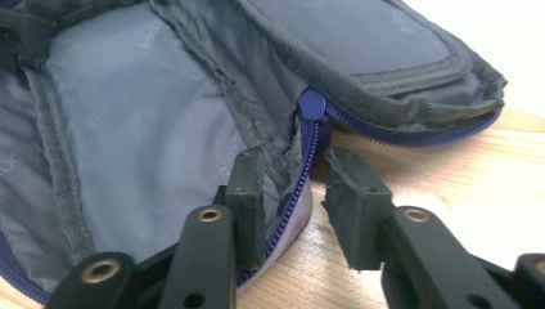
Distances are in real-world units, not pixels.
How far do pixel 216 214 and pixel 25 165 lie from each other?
12.1 centimetres

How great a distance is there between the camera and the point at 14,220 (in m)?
0.12

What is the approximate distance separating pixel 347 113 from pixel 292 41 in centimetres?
3.7

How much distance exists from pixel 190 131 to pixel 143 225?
0.169 ft

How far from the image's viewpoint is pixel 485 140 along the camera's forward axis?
13.2 centimetres

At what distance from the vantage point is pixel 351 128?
103 mm

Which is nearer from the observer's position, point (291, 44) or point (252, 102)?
point (291, 44)

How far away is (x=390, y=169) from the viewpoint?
0.13 metres

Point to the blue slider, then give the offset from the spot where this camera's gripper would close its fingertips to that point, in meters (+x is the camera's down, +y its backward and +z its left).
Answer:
(312, 104), offset (-0.025, 0.006, -0.007)

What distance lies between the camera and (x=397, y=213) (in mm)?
70

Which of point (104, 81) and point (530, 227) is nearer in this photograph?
point (530, 227)

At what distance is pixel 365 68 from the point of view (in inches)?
4.10

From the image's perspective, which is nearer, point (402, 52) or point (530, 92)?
point (402, 52)

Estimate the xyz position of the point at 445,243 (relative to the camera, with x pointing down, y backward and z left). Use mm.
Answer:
(19, -59, -37)

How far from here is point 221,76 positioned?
6.16 inches

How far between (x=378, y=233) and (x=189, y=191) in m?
0.09

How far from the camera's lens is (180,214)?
127 millimetres

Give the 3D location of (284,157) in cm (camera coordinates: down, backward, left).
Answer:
(0.1, -11.6, -0.5)
